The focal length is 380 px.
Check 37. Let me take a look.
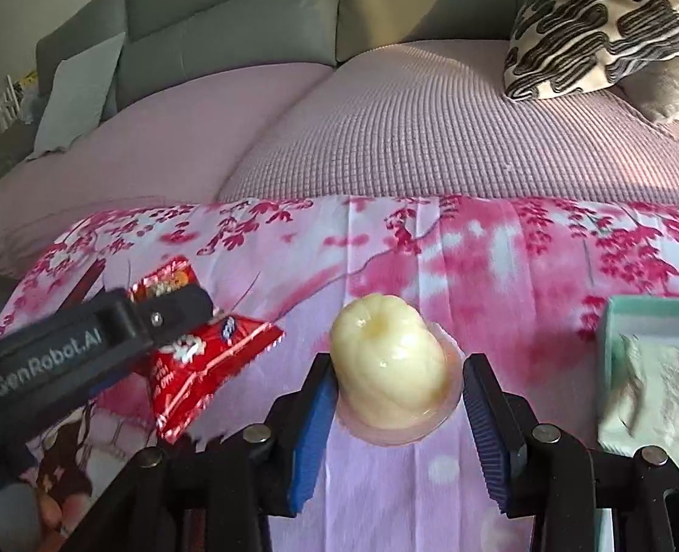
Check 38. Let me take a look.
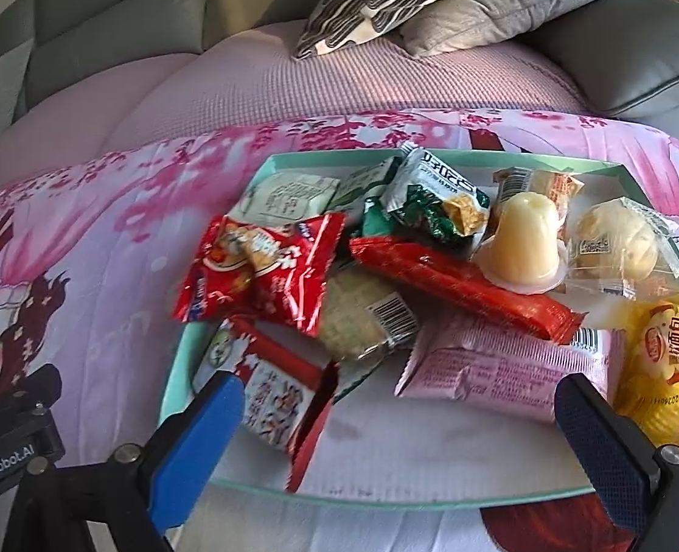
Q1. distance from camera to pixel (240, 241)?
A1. 181mm

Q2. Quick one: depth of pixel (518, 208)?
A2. 155mm

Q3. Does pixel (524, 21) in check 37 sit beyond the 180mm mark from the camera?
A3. Yes

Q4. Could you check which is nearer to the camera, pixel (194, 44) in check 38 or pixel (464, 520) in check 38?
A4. Pixel (464, 520) in check 38

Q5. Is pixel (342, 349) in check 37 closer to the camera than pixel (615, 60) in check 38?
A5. Yes

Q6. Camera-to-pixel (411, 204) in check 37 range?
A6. 285mm

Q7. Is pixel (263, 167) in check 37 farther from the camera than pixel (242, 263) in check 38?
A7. Yes

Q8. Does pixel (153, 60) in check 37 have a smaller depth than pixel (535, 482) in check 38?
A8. No

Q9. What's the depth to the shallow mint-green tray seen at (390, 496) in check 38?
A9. 145mm

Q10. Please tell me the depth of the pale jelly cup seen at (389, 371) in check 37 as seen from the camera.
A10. 99mm

